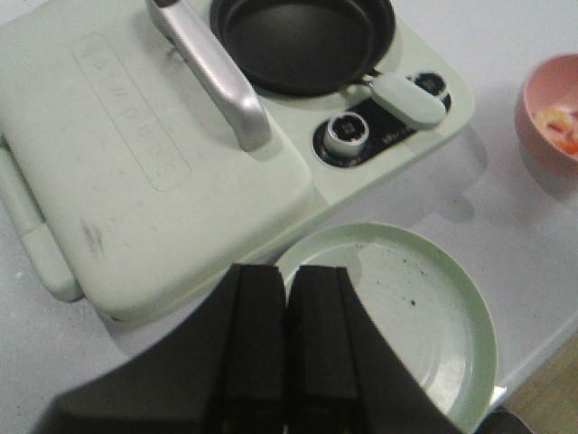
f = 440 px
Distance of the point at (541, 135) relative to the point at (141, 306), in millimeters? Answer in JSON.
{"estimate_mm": 342}
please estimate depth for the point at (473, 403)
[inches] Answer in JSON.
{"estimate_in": 12.8}
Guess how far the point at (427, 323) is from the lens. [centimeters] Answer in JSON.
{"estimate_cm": 35.6}
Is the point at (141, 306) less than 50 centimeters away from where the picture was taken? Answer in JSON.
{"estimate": true}
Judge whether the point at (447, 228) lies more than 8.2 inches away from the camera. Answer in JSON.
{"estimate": true}
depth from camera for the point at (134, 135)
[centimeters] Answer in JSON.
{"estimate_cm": 30.6}
